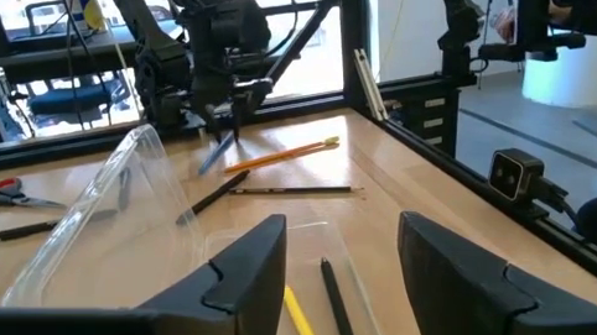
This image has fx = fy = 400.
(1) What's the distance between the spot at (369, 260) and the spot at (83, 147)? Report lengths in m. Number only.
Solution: 0.600
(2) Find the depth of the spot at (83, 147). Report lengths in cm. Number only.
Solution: 74.0
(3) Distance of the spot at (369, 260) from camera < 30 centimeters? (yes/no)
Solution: no
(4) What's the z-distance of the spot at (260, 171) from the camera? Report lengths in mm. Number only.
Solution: 595
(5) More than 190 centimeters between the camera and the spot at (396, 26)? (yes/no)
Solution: yes
